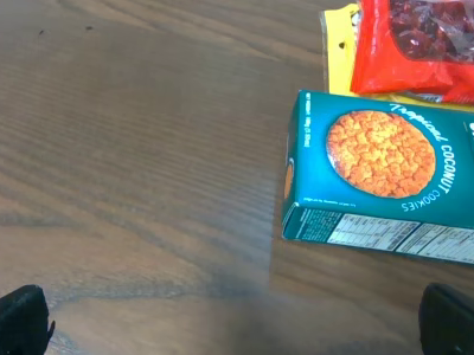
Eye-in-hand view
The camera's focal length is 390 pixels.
the red bag near [468, 27] offset left or right of the fingertips: right 6.0 in
the cookie box near [444, 187] lateral side relative to the gripper: right
end effector to the cookie box near [444, 187] axial: 3.8 in
forward end effector travel left to the red bag near [468, 27]: 7.4 in
